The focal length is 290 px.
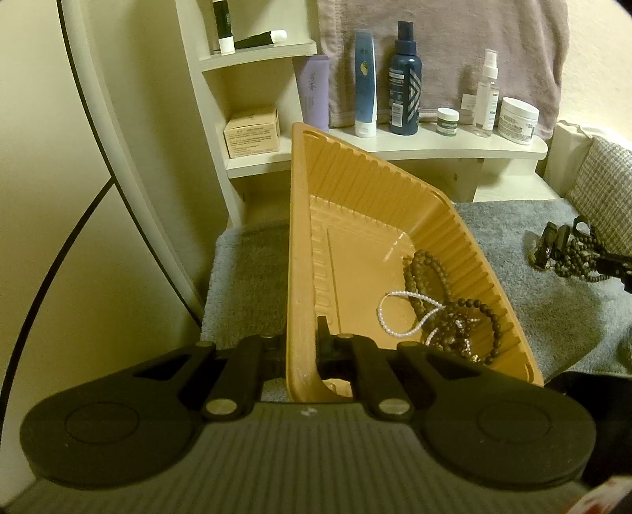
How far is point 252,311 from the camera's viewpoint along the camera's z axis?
29.1 centimetres

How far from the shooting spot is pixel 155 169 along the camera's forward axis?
0.404 m

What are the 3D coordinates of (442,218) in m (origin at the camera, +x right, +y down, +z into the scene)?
(0.156, -0.038, 0.320)

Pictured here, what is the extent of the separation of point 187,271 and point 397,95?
48.4 centimetres

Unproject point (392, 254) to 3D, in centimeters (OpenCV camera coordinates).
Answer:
(8.8, 0.4, 30.5)

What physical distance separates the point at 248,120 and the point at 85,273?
0.270 metres

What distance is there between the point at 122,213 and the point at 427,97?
18.31 inches

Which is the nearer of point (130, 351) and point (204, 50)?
point (204, 50)

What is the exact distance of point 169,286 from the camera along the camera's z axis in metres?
0.497

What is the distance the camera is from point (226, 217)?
1.624 feet

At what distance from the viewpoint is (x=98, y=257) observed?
30.2 cm

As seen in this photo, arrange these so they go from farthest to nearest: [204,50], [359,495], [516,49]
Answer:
[516,49]
[204,50]
[359,495]

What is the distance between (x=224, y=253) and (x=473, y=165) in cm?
35.8

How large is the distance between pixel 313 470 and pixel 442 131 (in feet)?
1.336

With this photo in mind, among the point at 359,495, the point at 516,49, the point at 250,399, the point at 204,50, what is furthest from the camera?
the point at 516,49

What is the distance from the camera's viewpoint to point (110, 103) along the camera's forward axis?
0.285 metres

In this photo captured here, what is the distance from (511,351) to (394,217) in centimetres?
20.8

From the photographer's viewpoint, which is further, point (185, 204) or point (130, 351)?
point (185, 204)

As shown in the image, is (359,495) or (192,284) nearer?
(359,495)

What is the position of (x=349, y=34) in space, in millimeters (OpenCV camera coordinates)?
(48, -261, 283)

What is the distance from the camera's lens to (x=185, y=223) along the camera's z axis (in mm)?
486

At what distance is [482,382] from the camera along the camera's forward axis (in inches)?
2.39

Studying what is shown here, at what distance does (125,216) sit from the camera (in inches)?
14.50
